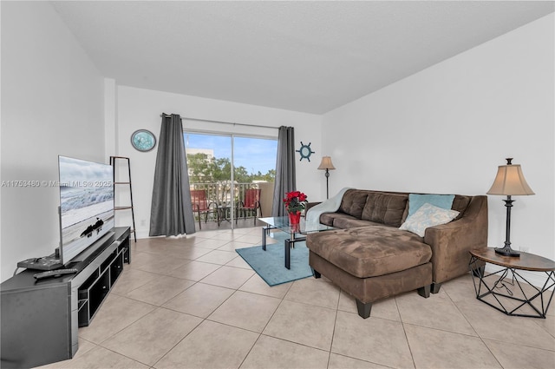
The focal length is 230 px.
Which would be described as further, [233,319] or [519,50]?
[519,50]

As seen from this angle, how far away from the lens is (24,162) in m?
1.68

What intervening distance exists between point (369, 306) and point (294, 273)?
35.6 inches

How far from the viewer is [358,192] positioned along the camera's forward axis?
13.2 ft

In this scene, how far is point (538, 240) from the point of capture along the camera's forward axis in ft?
7.20

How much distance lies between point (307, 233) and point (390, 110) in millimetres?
2566

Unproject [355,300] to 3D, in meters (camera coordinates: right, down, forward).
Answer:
(0.62, 0.92, 1.82)

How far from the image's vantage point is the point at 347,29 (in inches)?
91.4

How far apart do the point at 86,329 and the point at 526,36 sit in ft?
14.9

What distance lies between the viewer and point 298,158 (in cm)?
530

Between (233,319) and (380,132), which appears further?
(380,132)

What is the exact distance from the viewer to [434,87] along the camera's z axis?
3078mm

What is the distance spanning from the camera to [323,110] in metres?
5.17

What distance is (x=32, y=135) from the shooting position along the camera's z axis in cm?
176

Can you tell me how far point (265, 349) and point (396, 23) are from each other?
297 cm

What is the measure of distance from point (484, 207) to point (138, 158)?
479 cm

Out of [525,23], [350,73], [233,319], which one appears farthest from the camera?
[350,73]

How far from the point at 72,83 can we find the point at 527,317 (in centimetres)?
459

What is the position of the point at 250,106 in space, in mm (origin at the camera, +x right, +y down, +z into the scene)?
(-564, -1611, 4734)

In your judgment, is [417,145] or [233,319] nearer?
[233,319]

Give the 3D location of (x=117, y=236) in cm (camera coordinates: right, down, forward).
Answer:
(-170, 55, 243)

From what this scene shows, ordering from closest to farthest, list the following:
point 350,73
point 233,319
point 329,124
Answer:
1. point 233,319
2. point 350,73
3. point 329,124

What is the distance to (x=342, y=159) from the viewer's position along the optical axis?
4.84m
